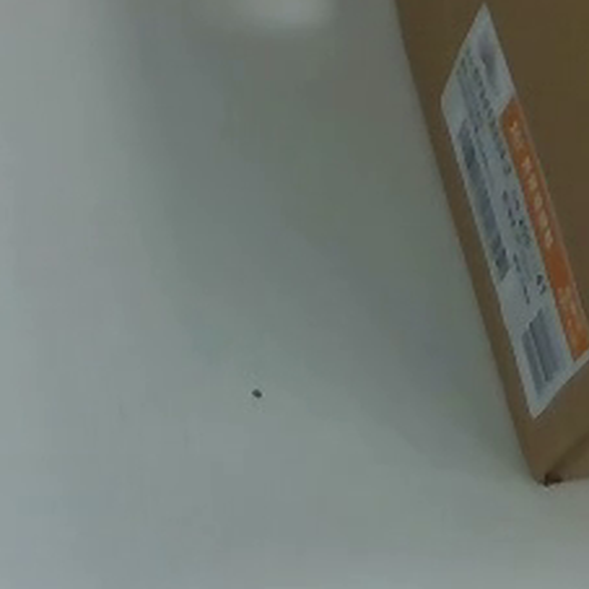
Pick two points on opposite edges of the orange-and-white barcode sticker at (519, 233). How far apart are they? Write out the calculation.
Real span ≈ 10.7 cm
Edge pixels: (465, 41), (563, 385)
Span in the image = √((563 - 465)² + (385 - 41)²) = 358 px
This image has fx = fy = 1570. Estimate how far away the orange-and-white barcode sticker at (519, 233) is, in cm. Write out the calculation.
Distance from the camera = focal length · real span / span in the image = 1570 · 10.7 / 358 = 46.9 cm
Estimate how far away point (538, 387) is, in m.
0.44
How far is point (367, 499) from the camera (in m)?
0.46
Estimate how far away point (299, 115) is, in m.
0.50
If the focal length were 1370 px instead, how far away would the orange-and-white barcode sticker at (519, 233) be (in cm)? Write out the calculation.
Distance from the camera = focal length · real span / span in the image = 1370 · 10.7 / 358 = 40.9 cm
